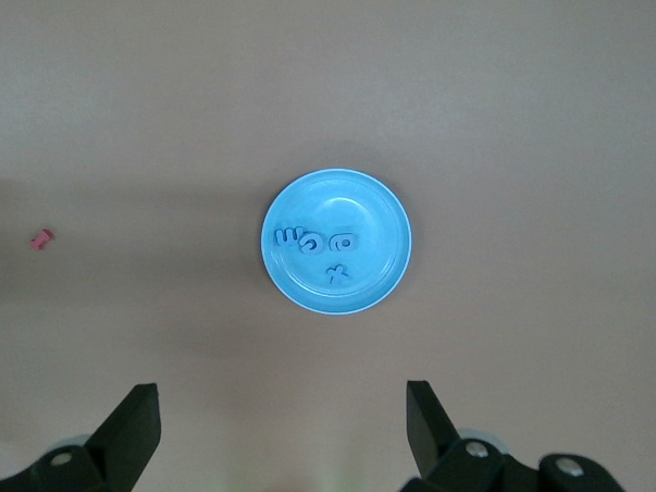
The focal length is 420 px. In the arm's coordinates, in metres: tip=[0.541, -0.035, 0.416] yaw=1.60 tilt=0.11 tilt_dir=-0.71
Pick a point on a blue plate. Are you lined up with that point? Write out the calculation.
Blue plate: at (335, 229)
Where the gripper would land: (322, 219)
Offset right in the picture ≈ 0.019 m
Offset up in the picture ≈ -0.014 m
Picture right, in the arm's axes = (cos(yaw), sin(yaw)) = (cos(1.60), sin(1.60)) = (-0.029, 1.000)
Picture up, in the arm's axes = (-sin(yaw), cos(yaw)) = (-1.000, -0.029)
Move = offset right * picture right + offset up * picture up = 0.019 * (-0.029, 1.000) + (-0.014) * (-1.000, -0.029) = (0.013, 0.019) m
Goal = tip + move = (0.541, -0.035) + (0.013, 0.019) = (0.554, -0.016) m
Length of the move = sqrt(0.013^2 + 0.019^2) = 0.023 m
Lined up (within 0.02 m)? 0.023 >= 0.02, so no
